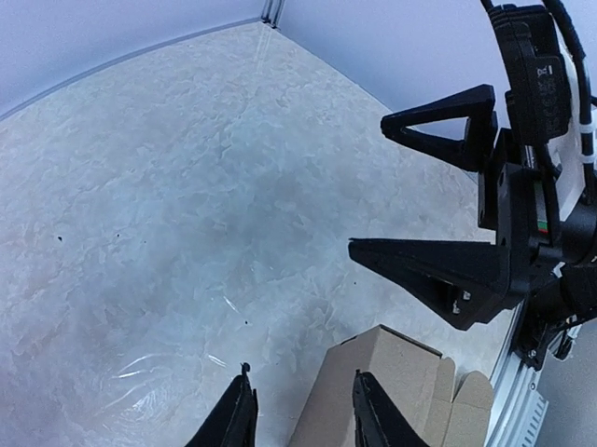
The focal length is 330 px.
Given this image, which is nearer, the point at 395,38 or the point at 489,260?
the point at 489,260

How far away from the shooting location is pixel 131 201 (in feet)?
1.066

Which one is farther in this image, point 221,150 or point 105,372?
point 221,150

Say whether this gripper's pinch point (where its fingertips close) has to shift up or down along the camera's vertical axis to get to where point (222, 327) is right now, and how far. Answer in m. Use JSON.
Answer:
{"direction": "down", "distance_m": 0.044}

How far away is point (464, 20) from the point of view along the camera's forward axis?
43.4 centimetres

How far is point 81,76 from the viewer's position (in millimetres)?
406

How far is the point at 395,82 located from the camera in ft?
1.953

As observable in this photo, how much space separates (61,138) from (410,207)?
0.479 metres

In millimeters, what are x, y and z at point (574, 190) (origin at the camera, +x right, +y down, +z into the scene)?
(113, -14, 102)

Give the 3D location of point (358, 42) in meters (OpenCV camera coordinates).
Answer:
(0.120, -0.370, 0.594)

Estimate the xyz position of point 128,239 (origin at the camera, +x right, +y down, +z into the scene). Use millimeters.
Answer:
(-173, 16, 302)

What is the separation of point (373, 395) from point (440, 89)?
1.975 feet

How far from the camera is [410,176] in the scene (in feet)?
1.549

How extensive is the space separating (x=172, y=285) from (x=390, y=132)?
9.17 inches

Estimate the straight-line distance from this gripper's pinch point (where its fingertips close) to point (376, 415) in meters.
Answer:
0.032

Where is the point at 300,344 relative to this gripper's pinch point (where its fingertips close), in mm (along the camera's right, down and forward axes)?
(0, 63, 205)

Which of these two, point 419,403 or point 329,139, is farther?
point 329,139

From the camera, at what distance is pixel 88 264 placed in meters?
0.276

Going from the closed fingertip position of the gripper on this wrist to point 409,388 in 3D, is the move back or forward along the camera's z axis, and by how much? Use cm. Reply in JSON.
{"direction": "forward", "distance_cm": 10.6}

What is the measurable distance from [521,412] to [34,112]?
30.75 inches

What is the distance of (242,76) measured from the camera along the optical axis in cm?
48.7

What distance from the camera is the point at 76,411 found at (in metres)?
0.205

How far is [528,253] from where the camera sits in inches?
4.55

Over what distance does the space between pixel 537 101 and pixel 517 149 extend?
0.212ft

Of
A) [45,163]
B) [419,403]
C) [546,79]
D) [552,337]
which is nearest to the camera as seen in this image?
[546,79]

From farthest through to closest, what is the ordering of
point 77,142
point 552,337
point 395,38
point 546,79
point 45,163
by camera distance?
point 395,38, point 552,337, point 77,142, point 45,163, point 546,79

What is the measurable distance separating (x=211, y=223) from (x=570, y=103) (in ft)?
1.053
